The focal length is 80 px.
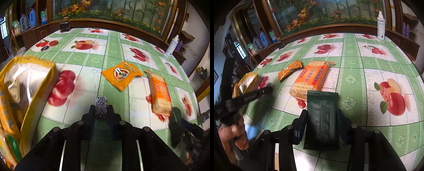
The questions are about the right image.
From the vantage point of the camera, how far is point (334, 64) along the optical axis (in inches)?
8.20

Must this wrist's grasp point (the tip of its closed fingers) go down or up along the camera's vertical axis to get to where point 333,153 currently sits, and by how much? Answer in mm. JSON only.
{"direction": "down", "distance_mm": 53}

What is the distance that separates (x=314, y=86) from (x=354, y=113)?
8.5cm

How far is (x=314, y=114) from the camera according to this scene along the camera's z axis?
117 millimetres

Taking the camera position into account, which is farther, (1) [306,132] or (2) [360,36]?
(2) [360,36]

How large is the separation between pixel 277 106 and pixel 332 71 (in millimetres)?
155

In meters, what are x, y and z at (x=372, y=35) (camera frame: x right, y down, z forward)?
(0.317, -0.339, 0.333)

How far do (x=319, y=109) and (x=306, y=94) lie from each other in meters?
0.04

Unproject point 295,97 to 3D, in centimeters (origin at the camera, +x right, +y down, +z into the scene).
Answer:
(-5.3, 1.3, 15.9)

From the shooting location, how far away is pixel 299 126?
8.0cm

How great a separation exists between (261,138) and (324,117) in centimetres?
8.9

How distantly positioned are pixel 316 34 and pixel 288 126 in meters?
1.24

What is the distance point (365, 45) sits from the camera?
0.25m

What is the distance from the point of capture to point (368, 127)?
9.9 cm

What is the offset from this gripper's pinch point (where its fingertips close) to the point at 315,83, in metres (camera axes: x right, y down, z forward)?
(-0.012, -0.050, 0.023)

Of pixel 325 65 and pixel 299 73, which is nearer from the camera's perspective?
pixel 325 65

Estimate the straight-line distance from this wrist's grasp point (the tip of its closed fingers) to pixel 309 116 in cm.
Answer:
2.3

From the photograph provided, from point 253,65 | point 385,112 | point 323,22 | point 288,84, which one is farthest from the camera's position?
point 253,65

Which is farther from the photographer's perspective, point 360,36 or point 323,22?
point 323,22

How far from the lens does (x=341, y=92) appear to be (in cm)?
15.1

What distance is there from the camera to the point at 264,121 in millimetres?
147

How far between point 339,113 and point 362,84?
0.278ft

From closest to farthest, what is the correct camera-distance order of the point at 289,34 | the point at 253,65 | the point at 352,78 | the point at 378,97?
the point at 378,97 → the point at 352,78 → the point at 289,34 → the point at 253,65

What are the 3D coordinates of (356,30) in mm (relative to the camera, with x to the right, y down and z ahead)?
(468, -806, 781)

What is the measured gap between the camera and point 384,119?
95mm

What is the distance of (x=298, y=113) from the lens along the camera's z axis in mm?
144

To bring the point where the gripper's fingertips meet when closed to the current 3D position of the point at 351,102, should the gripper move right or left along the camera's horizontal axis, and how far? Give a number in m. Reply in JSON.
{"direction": "right", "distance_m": 0.052}
